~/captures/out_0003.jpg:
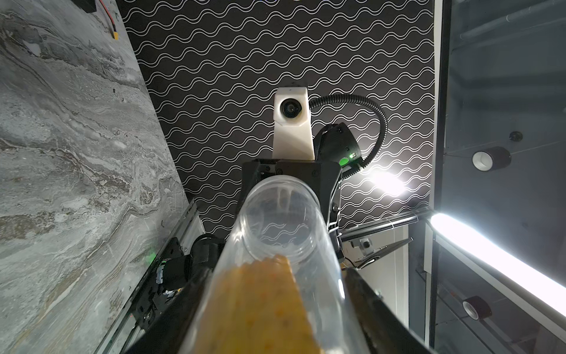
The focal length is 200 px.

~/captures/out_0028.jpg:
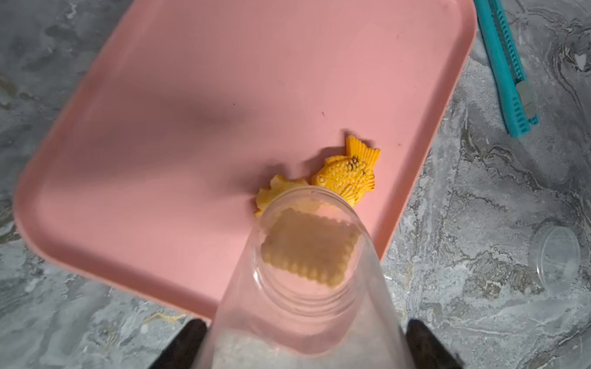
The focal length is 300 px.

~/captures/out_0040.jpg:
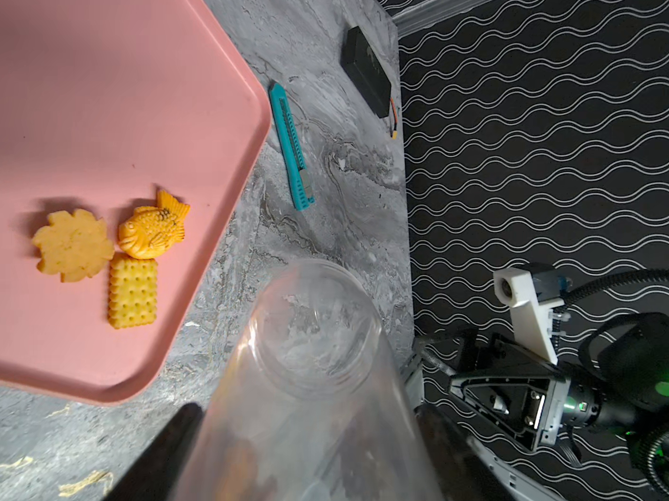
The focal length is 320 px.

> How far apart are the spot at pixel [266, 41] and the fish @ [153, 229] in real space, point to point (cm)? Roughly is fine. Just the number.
26
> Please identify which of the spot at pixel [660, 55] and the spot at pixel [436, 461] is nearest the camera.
spot at pixel [436, 461]
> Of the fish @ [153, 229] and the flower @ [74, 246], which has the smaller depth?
flower
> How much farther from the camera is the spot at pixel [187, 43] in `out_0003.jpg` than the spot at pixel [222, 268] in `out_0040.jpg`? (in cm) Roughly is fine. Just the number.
29
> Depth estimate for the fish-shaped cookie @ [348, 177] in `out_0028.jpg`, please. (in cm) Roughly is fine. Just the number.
21
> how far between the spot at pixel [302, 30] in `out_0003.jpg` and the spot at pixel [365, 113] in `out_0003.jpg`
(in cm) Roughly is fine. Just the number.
32
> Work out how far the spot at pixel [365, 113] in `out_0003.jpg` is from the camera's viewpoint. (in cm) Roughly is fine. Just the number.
68
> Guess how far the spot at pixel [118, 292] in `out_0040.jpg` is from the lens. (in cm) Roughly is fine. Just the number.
21
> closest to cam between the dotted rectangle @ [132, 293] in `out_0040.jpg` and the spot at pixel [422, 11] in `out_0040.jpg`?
dotted rectangle @ [132, 293] in `out_0040.jpg`
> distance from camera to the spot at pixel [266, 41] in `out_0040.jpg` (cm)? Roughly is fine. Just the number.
36
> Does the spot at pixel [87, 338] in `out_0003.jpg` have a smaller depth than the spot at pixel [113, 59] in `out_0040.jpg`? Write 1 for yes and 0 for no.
0
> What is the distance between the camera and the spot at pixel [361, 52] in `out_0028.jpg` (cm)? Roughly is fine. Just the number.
22
